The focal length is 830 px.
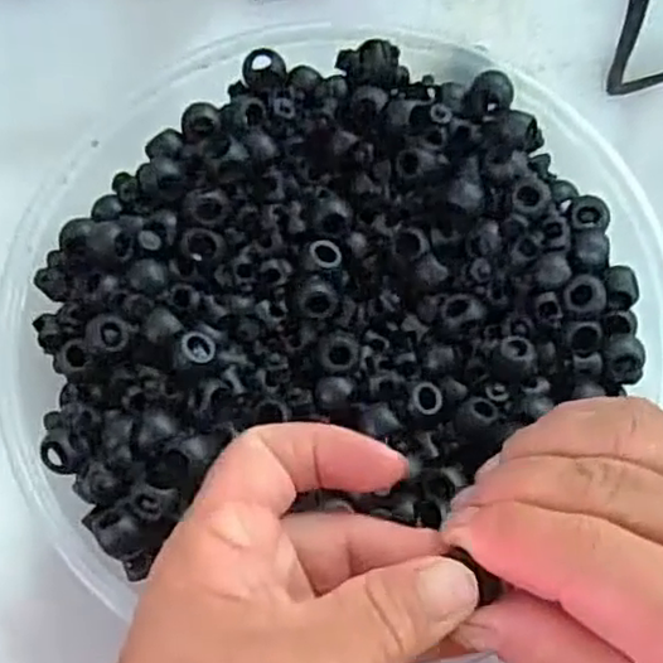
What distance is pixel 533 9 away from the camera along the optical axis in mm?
375

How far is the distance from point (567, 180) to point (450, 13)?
0.10m

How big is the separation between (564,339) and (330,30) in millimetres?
171

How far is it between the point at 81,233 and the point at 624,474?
0.20 m

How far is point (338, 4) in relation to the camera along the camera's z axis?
37.4 cm

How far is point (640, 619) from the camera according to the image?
6.72 inches

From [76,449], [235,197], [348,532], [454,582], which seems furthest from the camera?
[235,197]

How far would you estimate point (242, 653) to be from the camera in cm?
17.5

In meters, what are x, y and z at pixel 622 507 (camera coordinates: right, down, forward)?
(0.066, 0.040, 0.183)

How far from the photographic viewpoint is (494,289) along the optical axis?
0.30 m

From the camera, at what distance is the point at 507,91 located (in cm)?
31.2

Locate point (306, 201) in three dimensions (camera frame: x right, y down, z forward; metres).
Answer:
(-0.009, -0.047, 0.314)

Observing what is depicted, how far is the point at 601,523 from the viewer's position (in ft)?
0.59

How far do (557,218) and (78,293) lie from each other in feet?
0.56

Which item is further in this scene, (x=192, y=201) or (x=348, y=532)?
(x=192, y=201)

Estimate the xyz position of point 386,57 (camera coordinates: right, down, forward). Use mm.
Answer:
(20, -98, 312)

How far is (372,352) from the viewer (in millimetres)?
304

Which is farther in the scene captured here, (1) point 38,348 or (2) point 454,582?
(1) point 38,348

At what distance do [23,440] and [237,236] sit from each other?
10.3 cm

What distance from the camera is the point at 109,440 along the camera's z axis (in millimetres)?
275

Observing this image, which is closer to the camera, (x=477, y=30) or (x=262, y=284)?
(x=262, y=284)

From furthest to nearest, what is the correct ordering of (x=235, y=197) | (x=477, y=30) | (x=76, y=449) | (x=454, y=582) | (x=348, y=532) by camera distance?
1. (x=477, y=30)
2. (x=235, y=197)
3. (x=76, y=449)
4. (x=348, y=532)
5. (x=454, y=582)

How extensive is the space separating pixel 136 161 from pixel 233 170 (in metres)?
0.04
